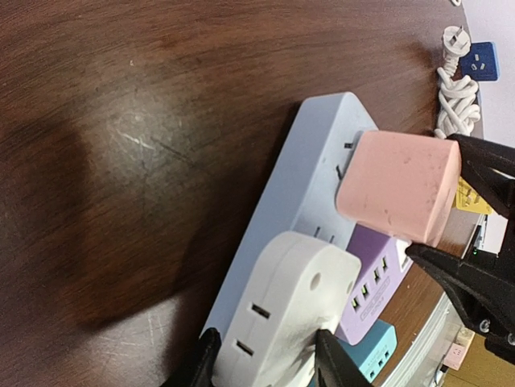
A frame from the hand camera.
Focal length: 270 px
Coming at the white adapter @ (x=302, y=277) from the same side as the pink rounded block plug: is that the left or right in the camera image?
(A) right
(B) left
Answer: A
Setting something down next to the pink rounded block plug but not between the pink rounded block plug and the white adapter, which side of the pink rounded block plug should it go, left or right?
(A) right
(B) left
Answer: A
Counting pixel rows from the top of the image, which of the white adapter or the pink rounded block plug has the higher row index?
(A) the white adapter
(B) the pink rounded block plug
Answer: A
Scrolling through this picture from its upper end, which of the white adapter or the pink rounded block plug do you come across first?
(A) the white adapter
(B) the pink rounded block plug
Answer: B
